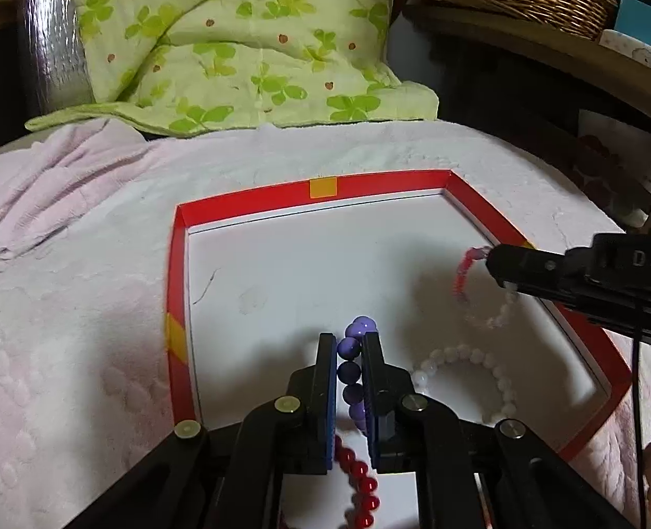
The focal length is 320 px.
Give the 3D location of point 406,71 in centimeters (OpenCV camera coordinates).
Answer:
(23.5, -57.5, 80.6)

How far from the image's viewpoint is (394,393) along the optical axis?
8.4 centimetres

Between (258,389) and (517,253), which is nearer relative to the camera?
(517,253)

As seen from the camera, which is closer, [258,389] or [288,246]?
[258,389]

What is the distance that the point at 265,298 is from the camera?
204 mm

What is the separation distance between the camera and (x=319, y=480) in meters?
0.125

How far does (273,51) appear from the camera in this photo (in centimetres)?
53.3

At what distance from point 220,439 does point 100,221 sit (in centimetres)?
32.4

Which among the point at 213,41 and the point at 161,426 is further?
the point at 213,41

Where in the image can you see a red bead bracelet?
[372,502]

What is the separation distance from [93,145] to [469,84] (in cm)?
101.7

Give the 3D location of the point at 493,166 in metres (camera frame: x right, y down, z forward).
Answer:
(0.243, -0.143, 0.402)

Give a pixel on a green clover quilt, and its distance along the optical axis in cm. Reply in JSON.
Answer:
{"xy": [239, 17], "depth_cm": 49.6}

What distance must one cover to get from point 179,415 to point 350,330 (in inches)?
3.55

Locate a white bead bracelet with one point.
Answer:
(468, 371)

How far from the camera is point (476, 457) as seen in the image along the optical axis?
6.2cm

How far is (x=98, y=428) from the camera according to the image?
0.443 ft

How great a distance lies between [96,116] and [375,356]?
55.2cm

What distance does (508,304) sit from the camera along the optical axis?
0.211m

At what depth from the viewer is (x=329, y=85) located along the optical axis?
1.827 feet

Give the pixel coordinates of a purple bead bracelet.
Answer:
(350, 361)
